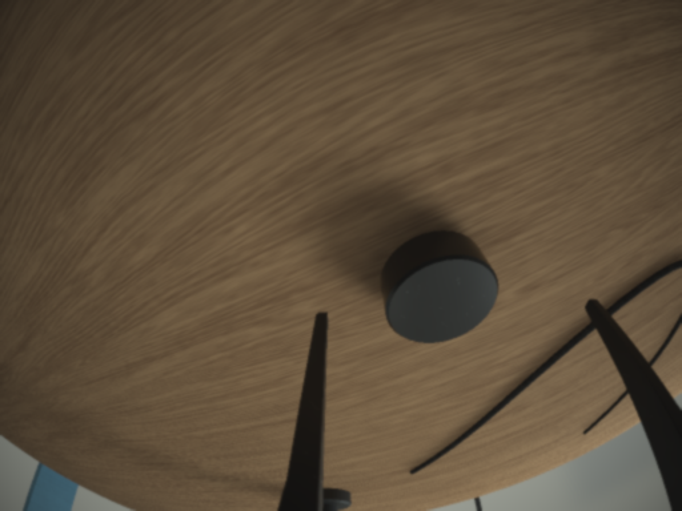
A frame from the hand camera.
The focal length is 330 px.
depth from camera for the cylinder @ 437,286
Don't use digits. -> Thirteen centimetres
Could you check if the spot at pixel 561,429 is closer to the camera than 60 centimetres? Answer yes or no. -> Yes
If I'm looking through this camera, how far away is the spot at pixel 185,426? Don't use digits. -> Twenty-five centimetres
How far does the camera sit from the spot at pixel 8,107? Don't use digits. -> Nine centimetres
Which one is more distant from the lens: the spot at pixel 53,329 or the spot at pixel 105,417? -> The spot at pixel 105,417
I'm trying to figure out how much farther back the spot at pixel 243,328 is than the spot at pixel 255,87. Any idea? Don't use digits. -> Seven centimetres
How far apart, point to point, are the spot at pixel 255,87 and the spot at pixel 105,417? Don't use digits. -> Thirty-six centimetres
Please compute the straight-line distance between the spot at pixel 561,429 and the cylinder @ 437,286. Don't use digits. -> Thirty-seven centimetres
